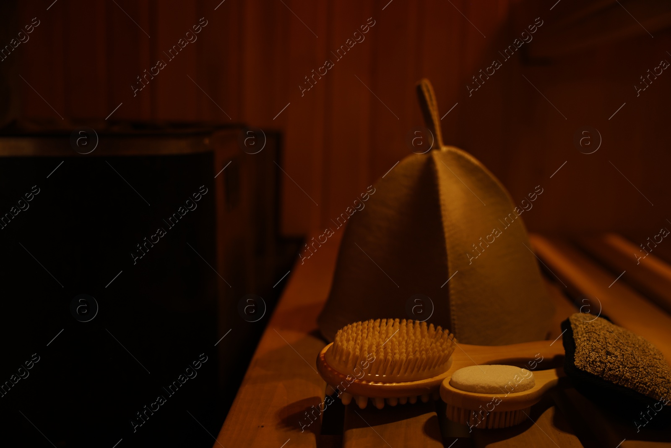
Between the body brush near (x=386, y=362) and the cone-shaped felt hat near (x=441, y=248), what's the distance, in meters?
~0.168 m
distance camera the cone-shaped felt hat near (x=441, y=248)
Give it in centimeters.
Somewhere near 88.5 cm.
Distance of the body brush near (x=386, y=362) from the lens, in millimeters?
Roughly 773 mm from the viewpoint.
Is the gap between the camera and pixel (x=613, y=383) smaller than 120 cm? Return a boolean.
True
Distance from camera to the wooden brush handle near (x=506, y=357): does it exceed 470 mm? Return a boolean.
True
